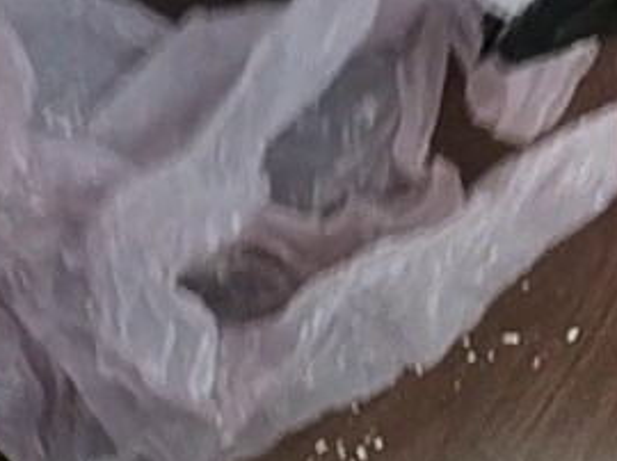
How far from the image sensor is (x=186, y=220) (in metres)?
0.214

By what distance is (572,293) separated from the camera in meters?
0.362

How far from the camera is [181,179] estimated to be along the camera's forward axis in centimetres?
21.1

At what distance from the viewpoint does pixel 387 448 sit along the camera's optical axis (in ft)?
1.027

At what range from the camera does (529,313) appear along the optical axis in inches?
13.91

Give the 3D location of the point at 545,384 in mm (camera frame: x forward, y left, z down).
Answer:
(338, -107, 72)

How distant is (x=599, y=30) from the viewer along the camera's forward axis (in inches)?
7.77

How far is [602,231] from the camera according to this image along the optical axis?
15.06 inches

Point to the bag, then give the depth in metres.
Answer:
(183, 222), 0.214 metres

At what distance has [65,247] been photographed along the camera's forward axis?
23.5 centimetres

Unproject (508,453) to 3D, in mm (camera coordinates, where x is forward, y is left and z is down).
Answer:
(320, -86, 98)
